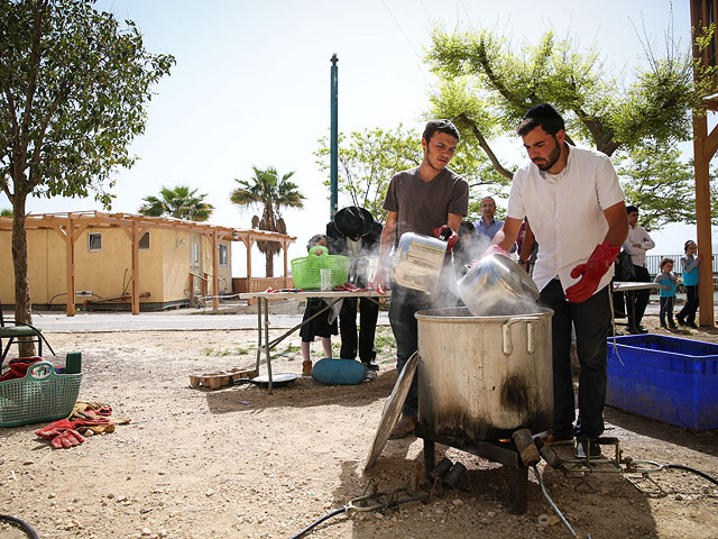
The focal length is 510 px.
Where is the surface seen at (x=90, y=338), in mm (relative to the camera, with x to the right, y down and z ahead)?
(-4647, 1193, 8805)

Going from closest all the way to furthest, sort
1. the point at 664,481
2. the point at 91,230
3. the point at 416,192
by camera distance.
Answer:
the point at 664,481, the point at 416,192, the point at 91,230

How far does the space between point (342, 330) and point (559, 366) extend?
2.72m

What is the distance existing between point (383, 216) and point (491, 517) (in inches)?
653

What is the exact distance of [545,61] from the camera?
478 inches

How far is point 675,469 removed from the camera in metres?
2.55

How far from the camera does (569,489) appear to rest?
2344mm

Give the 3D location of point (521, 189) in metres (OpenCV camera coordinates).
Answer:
(0.90, -0.44, 2.81)

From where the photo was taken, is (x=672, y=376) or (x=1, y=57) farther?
(x=1, y=57)

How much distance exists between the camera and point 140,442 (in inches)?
127

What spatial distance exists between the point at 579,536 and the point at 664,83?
1101 centimetres

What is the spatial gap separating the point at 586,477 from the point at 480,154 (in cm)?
1626

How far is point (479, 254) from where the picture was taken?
15.1 ft

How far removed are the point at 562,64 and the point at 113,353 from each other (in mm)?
11238

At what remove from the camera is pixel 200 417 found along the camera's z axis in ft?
12.6

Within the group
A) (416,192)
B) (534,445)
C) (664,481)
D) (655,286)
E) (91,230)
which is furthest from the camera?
(91,230)

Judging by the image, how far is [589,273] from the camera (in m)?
2.33

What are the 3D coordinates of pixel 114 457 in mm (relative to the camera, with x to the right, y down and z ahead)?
(-1425, 1097, 2973)

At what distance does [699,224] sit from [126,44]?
30.4ft

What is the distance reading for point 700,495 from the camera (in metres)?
2.25

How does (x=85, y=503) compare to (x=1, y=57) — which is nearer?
(x=85, y=503)

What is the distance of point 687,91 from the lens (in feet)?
33.0

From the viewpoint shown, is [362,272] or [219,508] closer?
[219,508]
